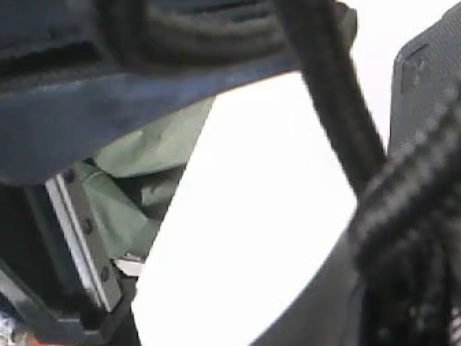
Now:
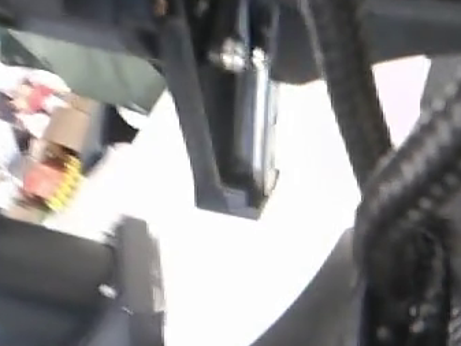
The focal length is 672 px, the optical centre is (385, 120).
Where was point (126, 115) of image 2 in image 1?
[122, 265]
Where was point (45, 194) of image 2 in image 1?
out of view
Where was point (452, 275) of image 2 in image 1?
on the gripper
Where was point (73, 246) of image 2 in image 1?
out of view
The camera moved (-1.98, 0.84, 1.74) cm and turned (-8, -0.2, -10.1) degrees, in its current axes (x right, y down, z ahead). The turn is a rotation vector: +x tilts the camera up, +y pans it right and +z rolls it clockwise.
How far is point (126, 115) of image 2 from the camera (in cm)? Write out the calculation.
In image 1: (122, 265)
Lens distortion: small
Corrected for the turn = (122, 265) rotated by (8, 0.2, 10.1) degrees = (116, 122)
Disparity in x = 116 - 126 = -10 px
Pixels from centre = 116 - 385 = -269 px
Depth = (focal length * move right - pixels from centre * move ahead) / disparity = (672 * (-1.98) - (-269) * 1.74) / (-10) = (-1330.56 - (-468.06)) / (-10) = -862.5 / (-10) = 86.2 cm
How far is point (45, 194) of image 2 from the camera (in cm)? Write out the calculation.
In image 1: out of view, so can't triangulate
Depth by eye: about 159.6 cm
